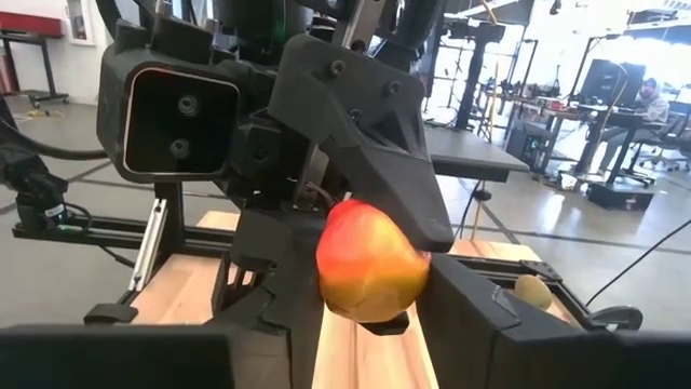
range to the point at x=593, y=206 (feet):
12
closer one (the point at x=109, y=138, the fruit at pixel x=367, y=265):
fruit at pixel x=367, y=265
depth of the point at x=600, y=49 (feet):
14
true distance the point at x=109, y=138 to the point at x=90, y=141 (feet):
15
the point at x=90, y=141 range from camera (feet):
12
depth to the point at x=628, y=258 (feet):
9
